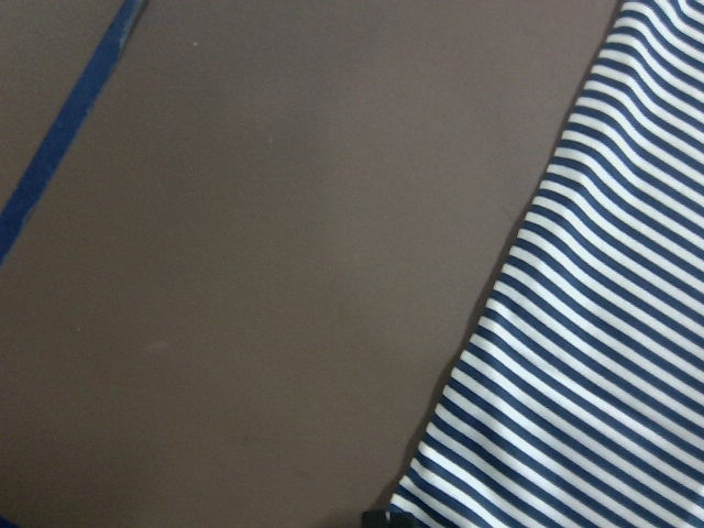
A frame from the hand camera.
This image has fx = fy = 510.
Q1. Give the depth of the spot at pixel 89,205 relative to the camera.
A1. 18.1 cm.

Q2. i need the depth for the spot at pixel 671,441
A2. 16.1 cm.

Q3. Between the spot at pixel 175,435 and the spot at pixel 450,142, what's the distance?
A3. 13.6 cm.

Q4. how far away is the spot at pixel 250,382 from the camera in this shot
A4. 17.1 cm.

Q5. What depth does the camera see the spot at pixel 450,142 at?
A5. 17.7 cm.

